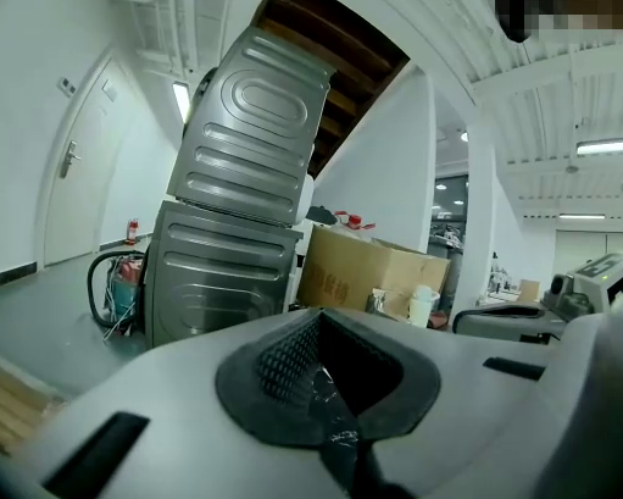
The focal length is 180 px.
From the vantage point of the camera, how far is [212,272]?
2.003 feet

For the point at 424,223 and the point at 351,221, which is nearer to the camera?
the point at 351,221

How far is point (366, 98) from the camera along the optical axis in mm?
1382

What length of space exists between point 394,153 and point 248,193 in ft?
4.23

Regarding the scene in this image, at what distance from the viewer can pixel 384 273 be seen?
622 millimetres

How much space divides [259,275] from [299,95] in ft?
2.51

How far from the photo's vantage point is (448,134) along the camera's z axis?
288.7cm

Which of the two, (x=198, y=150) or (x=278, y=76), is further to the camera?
(x=278, y=76)

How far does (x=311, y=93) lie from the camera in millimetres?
641

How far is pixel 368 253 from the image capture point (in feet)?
2.23

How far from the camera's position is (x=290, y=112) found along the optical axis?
62.2cm

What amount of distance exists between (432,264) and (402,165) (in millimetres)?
865

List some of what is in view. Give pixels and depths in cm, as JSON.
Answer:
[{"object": "box", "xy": [373, 273], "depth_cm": 65.2}]

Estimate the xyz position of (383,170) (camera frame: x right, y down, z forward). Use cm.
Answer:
(61.9, -66.8, 140.7)

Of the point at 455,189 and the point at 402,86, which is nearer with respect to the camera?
the point at 402,86

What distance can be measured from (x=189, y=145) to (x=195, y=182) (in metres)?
0.13

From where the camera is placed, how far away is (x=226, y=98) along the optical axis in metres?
0.50

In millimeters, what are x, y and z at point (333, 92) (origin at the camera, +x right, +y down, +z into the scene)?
(201, -1478, 1349)
